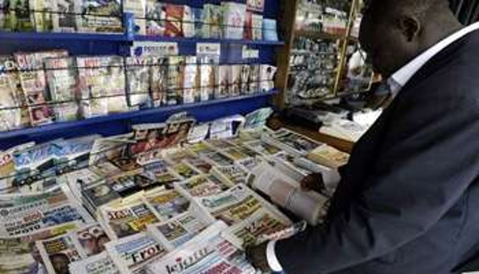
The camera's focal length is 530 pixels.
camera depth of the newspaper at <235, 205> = 182 cm
